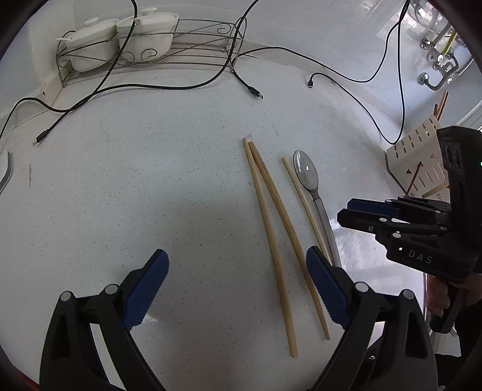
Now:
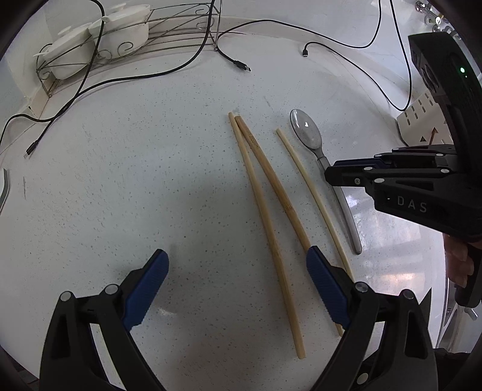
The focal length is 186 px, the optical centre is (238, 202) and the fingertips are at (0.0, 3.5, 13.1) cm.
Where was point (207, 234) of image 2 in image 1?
[221, 244]
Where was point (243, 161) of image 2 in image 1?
[253, 184]
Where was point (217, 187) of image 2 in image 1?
[231, 204]
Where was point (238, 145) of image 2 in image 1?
[250, 169]
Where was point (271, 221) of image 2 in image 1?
[275, 236]
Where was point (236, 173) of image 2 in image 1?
[248, 193]
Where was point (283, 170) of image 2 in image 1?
[285, 194]
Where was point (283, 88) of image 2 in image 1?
[289, 119]
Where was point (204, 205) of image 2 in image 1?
[219, 219]
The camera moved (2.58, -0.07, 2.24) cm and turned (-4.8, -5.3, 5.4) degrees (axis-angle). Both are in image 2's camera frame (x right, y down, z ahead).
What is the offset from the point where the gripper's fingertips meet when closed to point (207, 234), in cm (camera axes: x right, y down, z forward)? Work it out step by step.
Match in image 1: (221, 244)
Lens distortion: small
Corrected for the turn = (221, 244) rotated by (4.8, 5.3, -5.4) degrees = (242, 228)
Shift in x = 242 - 207 = 35 px
Pixels from centre = 242 - 238 = 4 px
Depth = (focal length * move right - pixels from centre * move ahead) / shift = (186 * 2.58 - 4 * 2.24) / 35 = (479.88 - 8.96) / 35 = 470.92 / 35 = 13.5 cm
Right of the camera = (x - centre x) * depth / focal length = (207 - 238) * 13.5 / 186 = -2.2 cm
Down from the camera = (y - centre y) * depth / focal length = (234 - 202) * 13.5 / 186 = 2.3 cm
Offset = (right, down, depth) - fingertips = (-2.2, 2.3, 13.5) - (0.0, 3.5, 13.1) = (-2.2, -1.2, 0.4) cm
Would the fingertips close on that exact spot? maybe
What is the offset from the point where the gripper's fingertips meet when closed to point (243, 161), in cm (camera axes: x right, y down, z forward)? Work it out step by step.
Match in image 1: (253, 184)
Lens distortion: small
Corrected for the turn = (253, 184) rotated by (4.8, 5.3, -5.4) degrees = (268, 166)
Shift in x = 268 - 243 = 25 px
Pixels from centre = 268 - 238 = 30 px
Depth = (focal length * move right - pixels from centre * move ahead) / shift = (186 * 2.58 - 30 * 2.24) / 25 = (479.88 - 67.2) / 25 = 412.68 / 25 = 16.5 cm
Right of the camera = (x - centre x) * depth / focal length = (243 - 238) * 16.5 / 186 = 0.4 cm
Down from the camera = (y - centre y) * depth / focal length = (161 - 202) * 16.5 / 186 = -3.6 cm
Offset = (right, down, depth) - fingertips = (0.4, -3.6, 16.5) - (0.0, 3.5, 13.1) = (0.4, -7.1, 3.4) cm
Would the fingertips close on that exact spot? no
